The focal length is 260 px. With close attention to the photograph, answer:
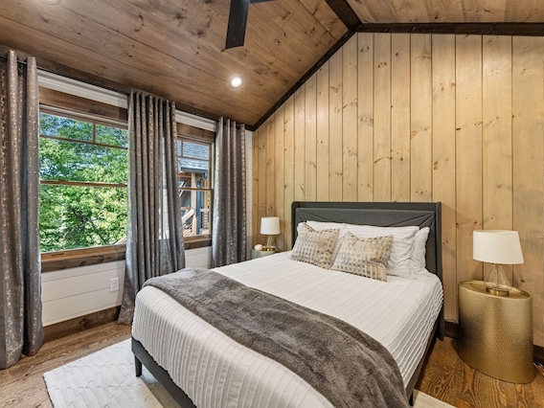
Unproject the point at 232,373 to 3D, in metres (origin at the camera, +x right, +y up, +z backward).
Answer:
(-0.17, -0.69, -1.06)

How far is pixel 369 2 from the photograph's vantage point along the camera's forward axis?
2516mm

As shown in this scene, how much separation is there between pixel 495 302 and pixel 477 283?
0.34 meters

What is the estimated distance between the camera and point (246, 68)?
2.99m

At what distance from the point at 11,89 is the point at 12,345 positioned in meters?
1.96

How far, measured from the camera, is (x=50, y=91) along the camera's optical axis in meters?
2.23

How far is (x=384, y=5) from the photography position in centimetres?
250

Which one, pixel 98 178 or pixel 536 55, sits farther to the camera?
pixel 98 178

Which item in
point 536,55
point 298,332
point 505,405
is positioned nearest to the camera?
point 298,332

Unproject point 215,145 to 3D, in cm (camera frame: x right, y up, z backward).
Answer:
(-82, 84, -370)

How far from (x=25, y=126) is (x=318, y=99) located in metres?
3.02

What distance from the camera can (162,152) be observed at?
2.91m

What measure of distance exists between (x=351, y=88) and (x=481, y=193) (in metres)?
1.71

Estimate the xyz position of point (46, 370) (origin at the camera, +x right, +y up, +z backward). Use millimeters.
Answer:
(-1668, -1225, -1850)

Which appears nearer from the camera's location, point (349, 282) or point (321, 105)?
point (349, 282)

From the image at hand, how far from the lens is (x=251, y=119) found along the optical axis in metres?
3.93

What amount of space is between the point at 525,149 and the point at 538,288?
3.57ft

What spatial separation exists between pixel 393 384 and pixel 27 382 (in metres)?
2.31

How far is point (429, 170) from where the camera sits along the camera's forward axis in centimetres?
261

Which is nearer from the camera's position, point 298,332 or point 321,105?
point 298,332

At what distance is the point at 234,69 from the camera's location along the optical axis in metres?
2.94

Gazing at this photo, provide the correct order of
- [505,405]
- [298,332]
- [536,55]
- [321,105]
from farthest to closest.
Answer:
[321,105] > [536,55] > [505,405] > [298,332]

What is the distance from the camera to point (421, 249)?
240cm
